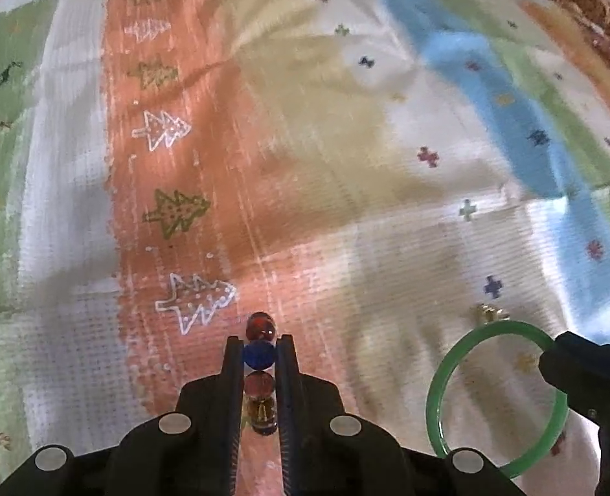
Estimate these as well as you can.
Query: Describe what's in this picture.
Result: A black gripper is positioned around a short row of shiny round beads over a striped cloth printed with small trees and crosses, with a green ring at the right.
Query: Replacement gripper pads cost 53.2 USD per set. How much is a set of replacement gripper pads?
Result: 53.2 USD
Query: Let me know the depth of the striped cloth near 316,137. [cm] Leave out the unit.
Result: 28.4
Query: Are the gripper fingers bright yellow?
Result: No, they're black.
Query: Of pixel 548,60 and pixel 99,447, which has the smaller depth?
Result: pixel 99,447
Query: What's the straight distance from the striped cloth near 316,137 over to pixel 550,481 in cm? Leave out the unit.
Result: 29.4
Query: How far is pixel 480,274 from me, looking through this camera in cm? Leave out the unit.
Result: 25.7
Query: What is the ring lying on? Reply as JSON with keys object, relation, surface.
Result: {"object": "ring", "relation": "on", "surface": "cloth"}
